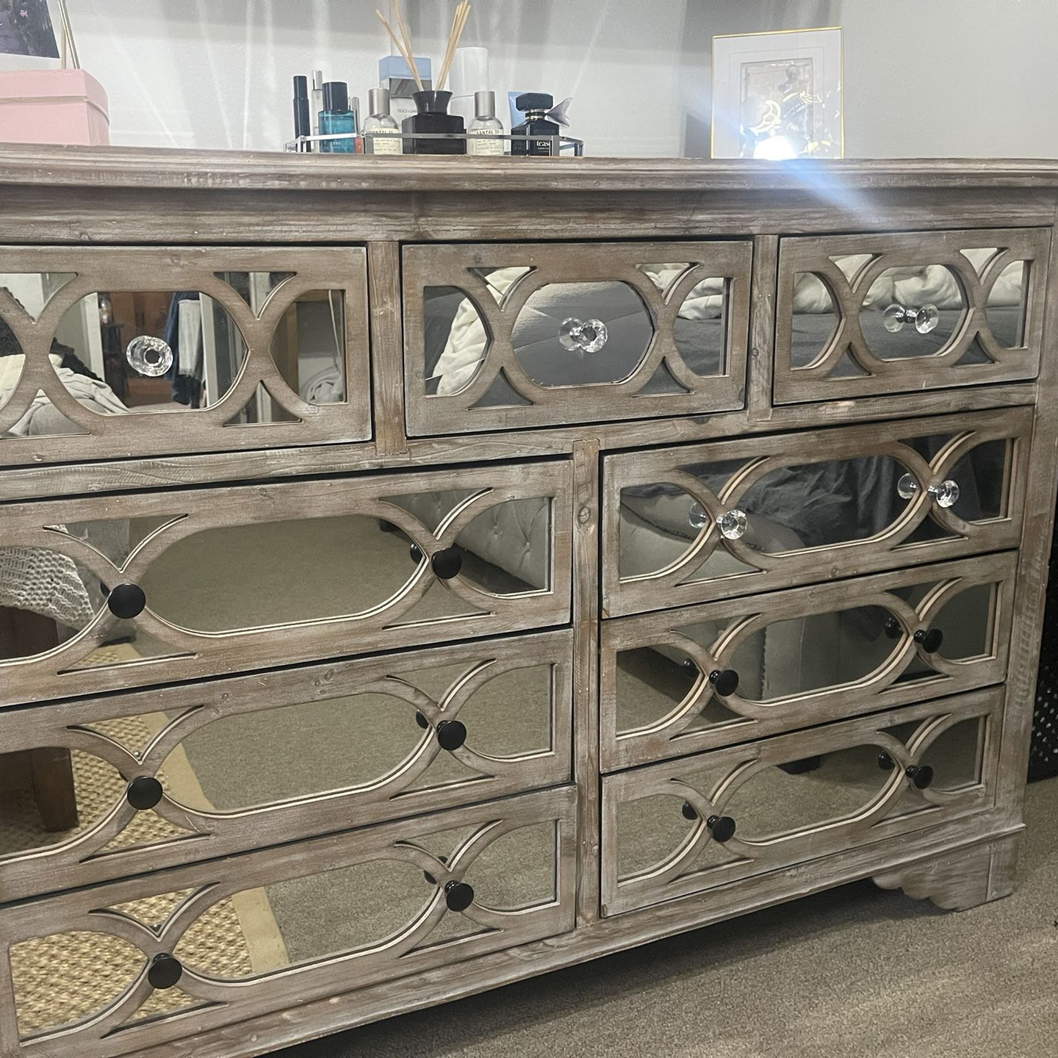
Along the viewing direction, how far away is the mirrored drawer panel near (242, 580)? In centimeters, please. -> 145 centimeters
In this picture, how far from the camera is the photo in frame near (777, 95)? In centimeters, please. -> 200 centimeters
